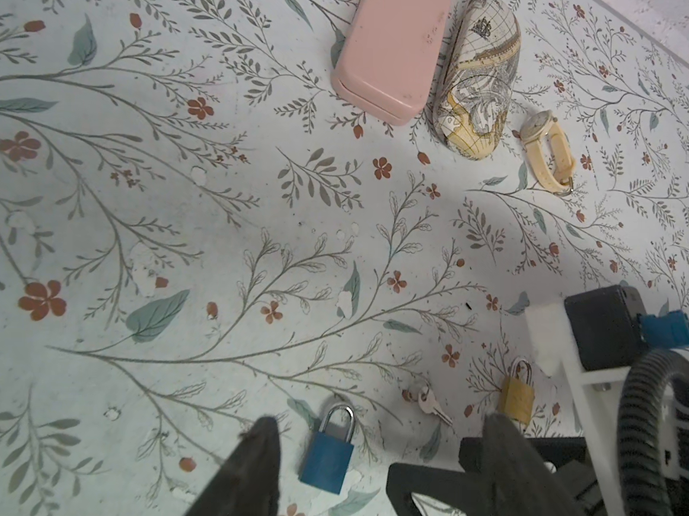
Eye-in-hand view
Quick check: fingertips to the brass padlock, along the approach axis, how far?
A. 71 millimetres B. 262 millimetres C. 136 millimetres
Answer: C
Quick check: fingertips to the key located at (429, 404), along the approach axis, how far?
A. 81 millimetres B. 122 millimetres
Answer: B
Quick check: fingertips to the pink case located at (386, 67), along the approach axis, how far?
A. 239 millimetres B. 50 millimetres C. 109 millimetres
Answer: A
How much should the claw move across and up or down to aim at the pink case?
A. 3 millimetres to the right, 46 millimetres up B. 3 millimetres to the right, 46 millimetres down
Answer: A
